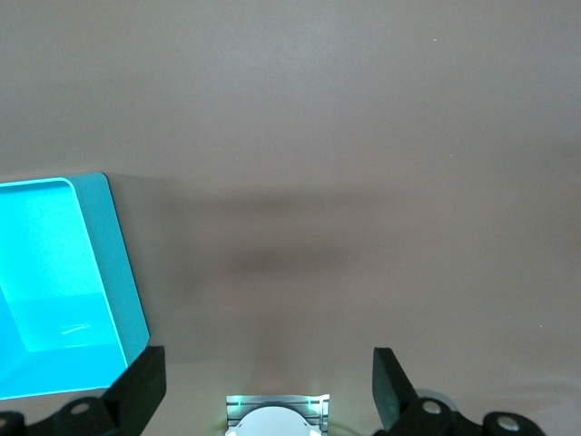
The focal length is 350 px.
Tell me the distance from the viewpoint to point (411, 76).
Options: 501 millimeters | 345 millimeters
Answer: 501 millimeters
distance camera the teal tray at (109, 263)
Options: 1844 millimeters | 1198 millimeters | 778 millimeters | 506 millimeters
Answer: 506 millimeters
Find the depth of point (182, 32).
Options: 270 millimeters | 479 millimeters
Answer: 479 millimeters
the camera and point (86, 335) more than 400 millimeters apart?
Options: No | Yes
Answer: Yes
